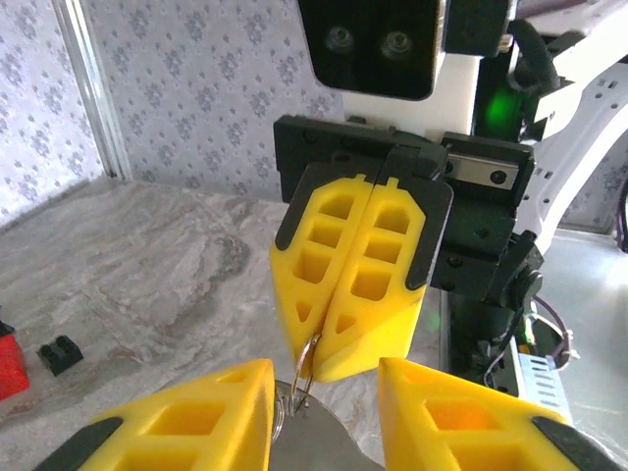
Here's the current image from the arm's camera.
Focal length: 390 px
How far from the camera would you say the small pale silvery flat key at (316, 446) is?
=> 35.3 cm
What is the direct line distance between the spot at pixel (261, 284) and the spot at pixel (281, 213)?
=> 19.7 cm
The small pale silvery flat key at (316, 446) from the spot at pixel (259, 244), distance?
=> 33.9 cm
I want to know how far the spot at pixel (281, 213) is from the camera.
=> 70.8 cm
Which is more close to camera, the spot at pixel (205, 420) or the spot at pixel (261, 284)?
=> The spot at pixel (205, 420)
